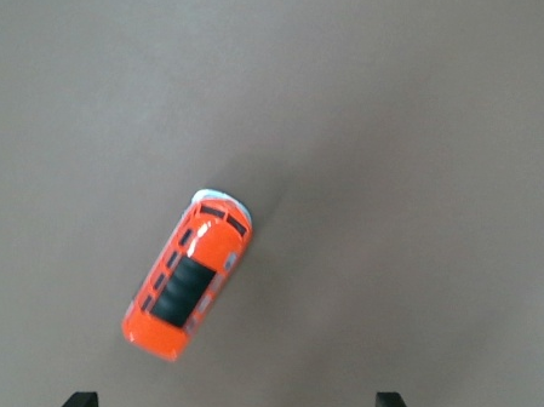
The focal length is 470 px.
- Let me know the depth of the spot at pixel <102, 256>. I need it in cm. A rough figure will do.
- 36 centimeters
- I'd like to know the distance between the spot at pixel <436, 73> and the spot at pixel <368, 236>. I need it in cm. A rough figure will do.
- 14 centimeters
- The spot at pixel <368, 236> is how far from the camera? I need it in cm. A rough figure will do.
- 39 centimeters
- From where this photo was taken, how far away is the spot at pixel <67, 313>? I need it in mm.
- 368 millimeters
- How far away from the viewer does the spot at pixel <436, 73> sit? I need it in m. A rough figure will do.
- 0.37 meters
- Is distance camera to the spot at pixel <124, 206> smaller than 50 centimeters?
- yes
